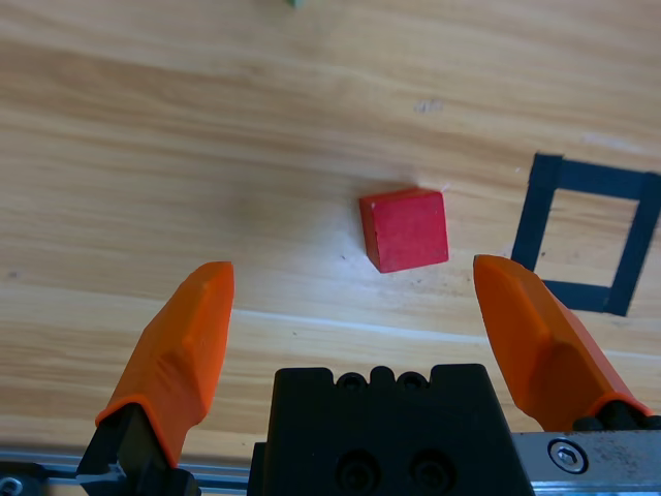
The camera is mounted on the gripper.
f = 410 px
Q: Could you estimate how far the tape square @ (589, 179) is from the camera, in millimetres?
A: 268 millimetres
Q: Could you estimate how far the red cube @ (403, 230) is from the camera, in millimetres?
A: 220 millimetres
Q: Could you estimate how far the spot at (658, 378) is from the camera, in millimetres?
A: 310 millimetres
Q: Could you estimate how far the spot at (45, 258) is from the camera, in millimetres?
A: 245 millimetres
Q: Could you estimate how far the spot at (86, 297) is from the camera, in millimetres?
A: 253 millimetres
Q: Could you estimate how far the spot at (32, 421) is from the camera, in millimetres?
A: 267 millimetres
